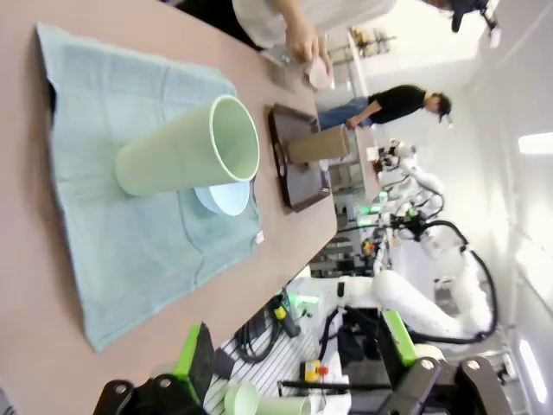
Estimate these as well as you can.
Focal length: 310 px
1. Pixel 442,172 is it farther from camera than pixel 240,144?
yes
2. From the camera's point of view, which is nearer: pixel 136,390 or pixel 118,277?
pixel 136,390
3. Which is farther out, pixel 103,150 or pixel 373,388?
pixel 373,388
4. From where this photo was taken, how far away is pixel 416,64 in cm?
approx. 367.4 centimetres
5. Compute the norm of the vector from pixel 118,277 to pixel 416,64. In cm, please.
approx. 446.1 centimetres
